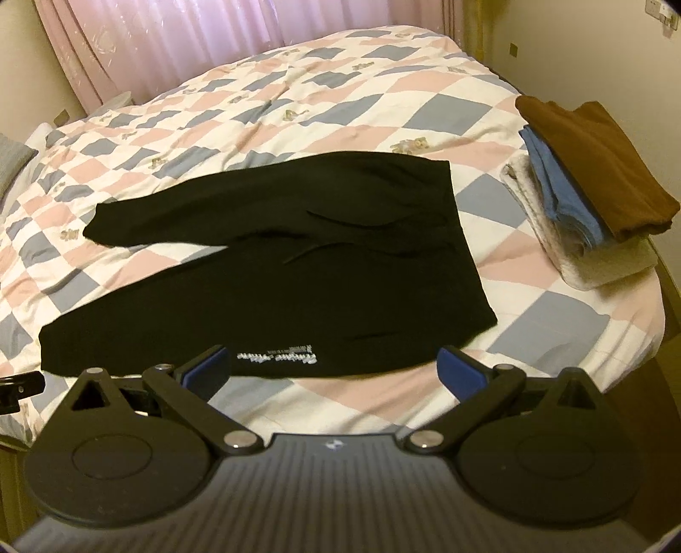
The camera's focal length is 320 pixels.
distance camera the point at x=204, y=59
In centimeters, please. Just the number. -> 156.0
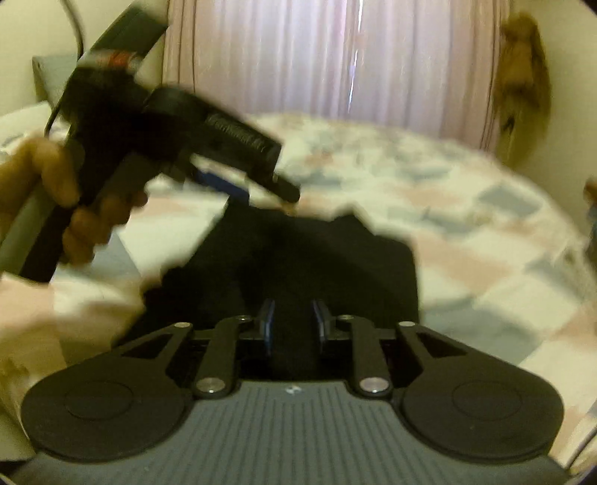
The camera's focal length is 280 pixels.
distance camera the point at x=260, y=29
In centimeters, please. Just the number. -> 157.2
